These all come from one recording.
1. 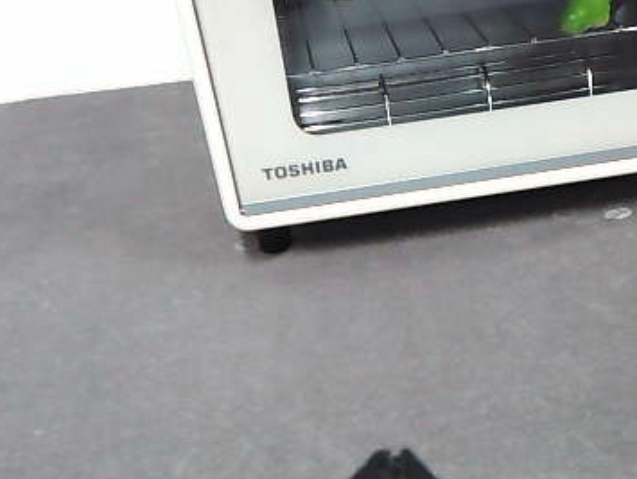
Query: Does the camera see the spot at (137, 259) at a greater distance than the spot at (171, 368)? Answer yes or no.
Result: yes
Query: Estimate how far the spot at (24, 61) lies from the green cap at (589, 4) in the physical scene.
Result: Straight line: 0.53 meters.
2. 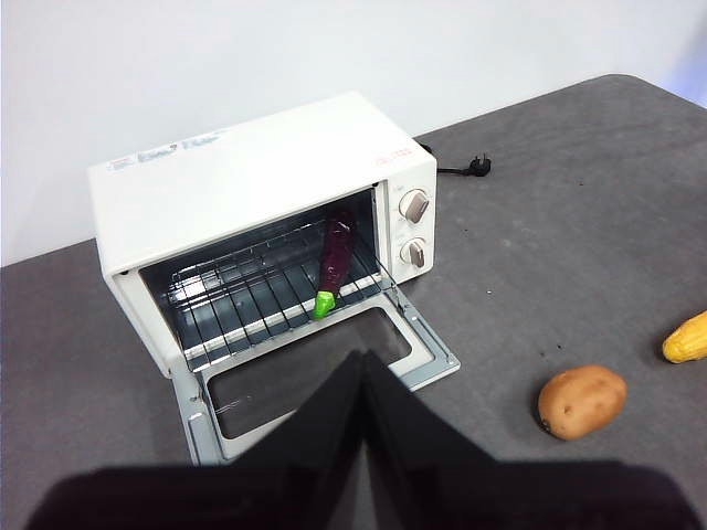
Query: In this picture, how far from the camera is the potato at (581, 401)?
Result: The depth is 0.49 meters.
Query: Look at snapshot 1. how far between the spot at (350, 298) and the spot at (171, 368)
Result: Just about 0.09 meters.
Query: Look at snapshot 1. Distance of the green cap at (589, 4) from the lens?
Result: 0.38 meters, roughly.
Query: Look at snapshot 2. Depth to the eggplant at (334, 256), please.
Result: 0.59 meters from the camera.
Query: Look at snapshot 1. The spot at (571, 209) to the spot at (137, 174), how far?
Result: My estimate is 0.29 meters.
